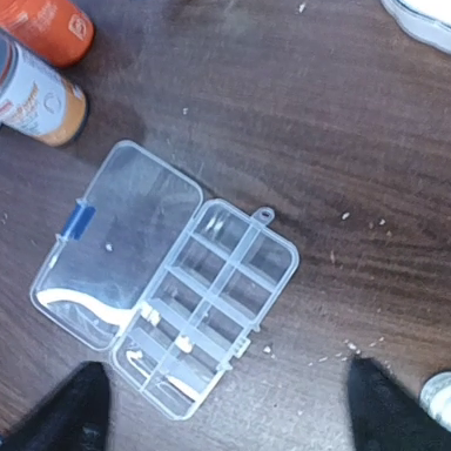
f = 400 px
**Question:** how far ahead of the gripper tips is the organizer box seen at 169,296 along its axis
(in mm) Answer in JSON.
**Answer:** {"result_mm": 129}

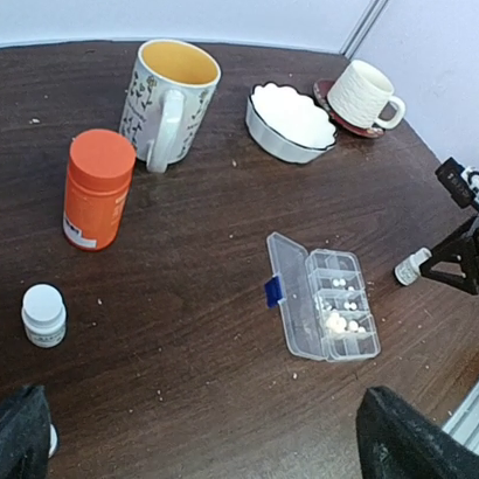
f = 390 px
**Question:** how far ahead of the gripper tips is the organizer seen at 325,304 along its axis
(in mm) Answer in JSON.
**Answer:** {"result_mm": 257}

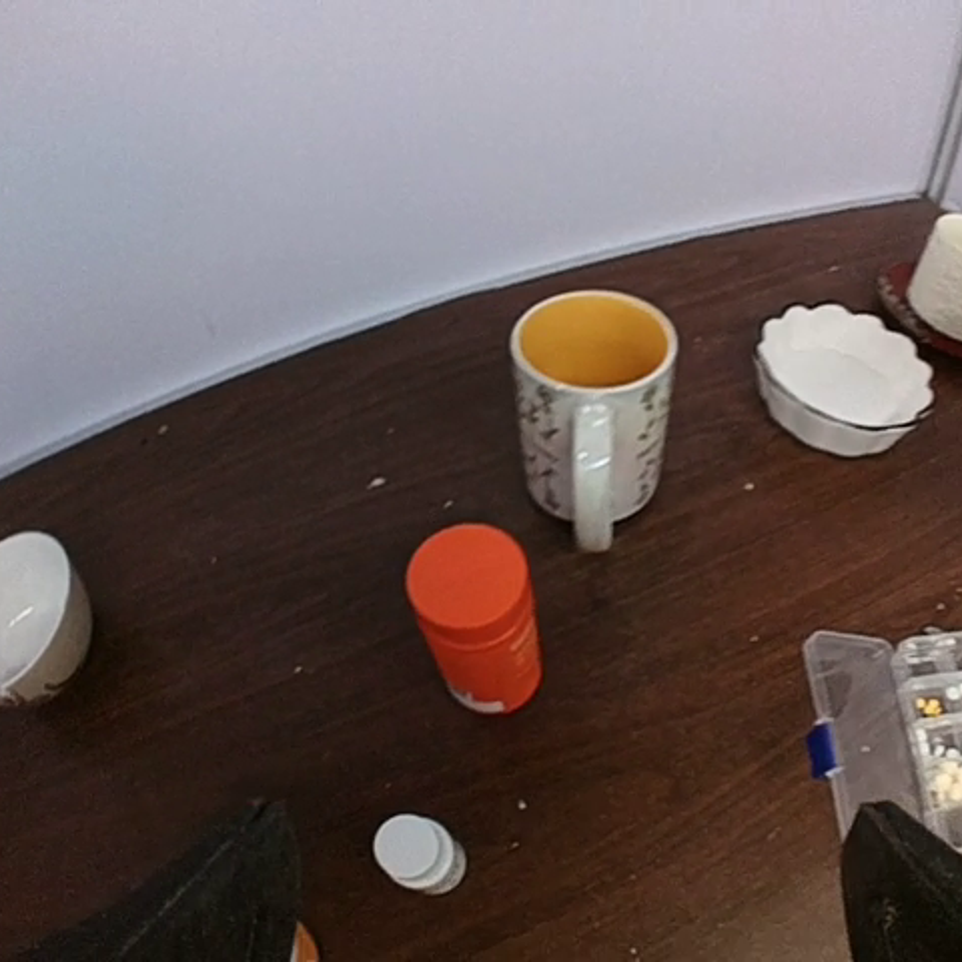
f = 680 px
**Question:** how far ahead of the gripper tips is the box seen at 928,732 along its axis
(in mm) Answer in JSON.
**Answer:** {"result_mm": 181}

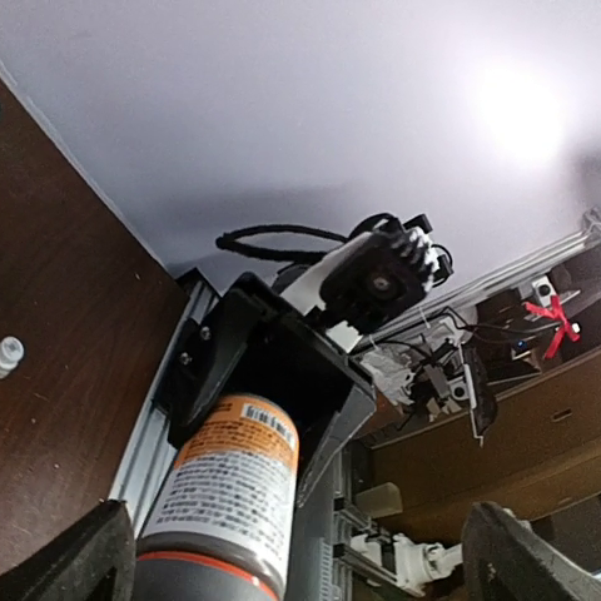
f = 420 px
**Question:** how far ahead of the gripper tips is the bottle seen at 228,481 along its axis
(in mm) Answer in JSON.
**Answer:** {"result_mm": 31}

